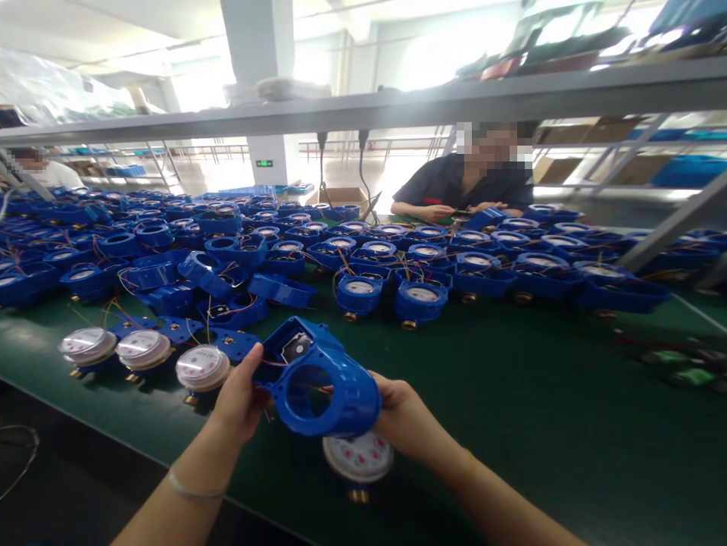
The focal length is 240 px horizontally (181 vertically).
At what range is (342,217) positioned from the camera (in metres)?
1.08

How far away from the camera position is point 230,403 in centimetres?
22.8

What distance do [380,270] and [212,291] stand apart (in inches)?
14.94

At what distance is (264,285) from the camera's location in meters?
0.49

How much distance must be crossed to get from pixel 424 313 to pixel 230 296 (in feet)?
1.29

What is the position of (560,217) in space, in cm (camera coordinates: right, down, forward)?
(59.3, -23.3, 98.2)

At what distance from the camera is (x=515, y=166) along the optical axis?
3.246 ft

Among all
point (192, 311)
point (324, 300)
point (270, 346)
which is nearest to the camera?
point (270, 346)

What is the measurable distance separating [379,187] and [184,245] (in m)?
8.12

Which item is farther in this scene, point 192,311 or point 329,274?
point 329,274

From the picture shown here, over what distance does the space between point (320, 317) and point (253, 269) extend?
0.721ft

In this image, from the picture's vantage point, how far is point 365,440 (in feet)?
0.88

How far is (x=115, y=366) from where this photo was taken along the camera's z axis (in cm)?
33.7

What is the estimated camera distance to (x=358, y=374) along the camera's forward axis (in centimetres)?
23.4

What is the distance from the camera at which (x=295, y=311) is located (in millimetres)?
549

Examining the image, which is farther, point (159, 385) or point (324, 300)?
point (324, 300)

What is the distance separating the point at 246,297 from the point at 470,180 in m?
1.08

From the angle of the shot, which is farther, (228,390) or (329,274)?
(329,274)

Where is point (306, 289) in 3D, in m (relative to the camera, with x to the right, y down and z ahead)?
(-0.130, 0.051, 0.550)

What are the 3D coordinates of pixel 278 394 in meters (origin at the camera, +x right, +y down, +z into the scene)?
(-0.083, 0.161, 0.227)

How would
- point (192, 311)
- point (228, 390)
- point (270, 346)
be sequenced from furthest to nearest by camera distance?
point (192, 311) → point (270, 346) → point (228, 390)

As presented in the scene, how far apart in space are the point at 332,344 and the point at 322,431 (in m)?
0.10

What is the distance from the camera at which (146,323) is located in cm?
38.7
